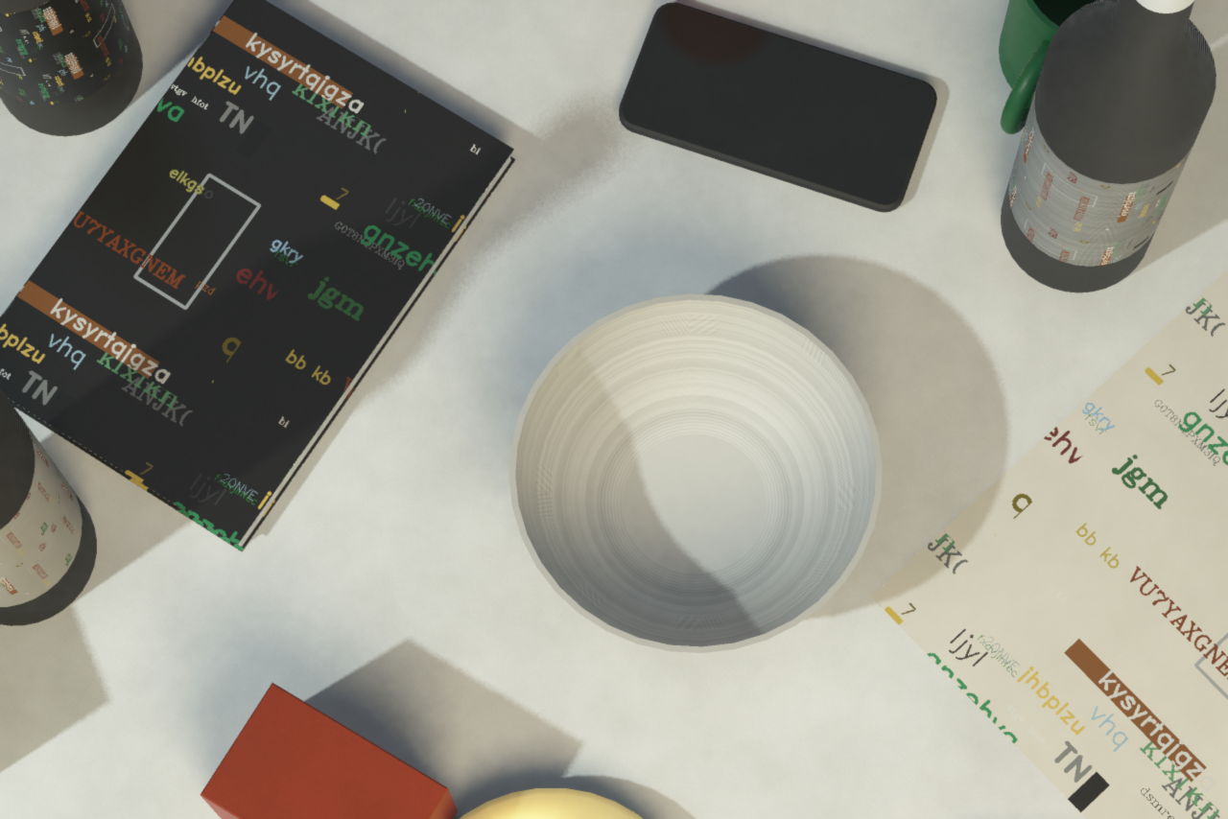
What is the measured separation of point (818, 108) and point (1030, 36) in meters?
0.118

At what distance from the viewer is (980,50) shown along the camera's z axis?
1544mm

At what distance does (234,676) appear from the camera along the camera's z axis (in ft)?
4.779

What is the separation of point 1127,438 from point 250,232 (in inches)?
17.53

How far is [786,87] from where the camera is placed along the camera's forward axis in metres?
1.531

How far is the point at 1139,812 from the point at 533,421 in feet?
1.118

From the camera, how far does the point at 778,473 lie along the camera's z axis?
1.475 m

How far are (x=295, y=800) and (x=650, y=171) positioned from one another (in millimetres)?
374

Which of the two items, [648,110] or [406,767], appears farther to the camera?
[648,110]

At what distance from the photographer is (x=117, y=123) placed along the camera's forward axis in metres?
1.541

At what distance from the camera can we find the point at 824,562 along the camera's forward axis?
1.437 m

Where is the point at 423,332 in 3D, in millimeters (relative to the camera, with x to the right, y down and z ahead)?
(-95, -38, 1506)

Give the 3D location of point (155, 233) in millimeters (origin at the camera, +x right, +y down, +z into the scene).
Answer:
(-228, -88, 1507)

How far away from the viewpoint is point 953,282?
1.508 m

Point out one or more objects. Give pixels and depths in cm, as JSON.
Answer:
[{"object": "phone", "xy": [778, 106], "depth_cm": 152.8}]

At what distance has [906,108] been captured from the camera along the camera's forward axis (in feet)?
5.009

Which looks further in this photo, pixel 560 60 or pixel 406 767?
pixel 560 60
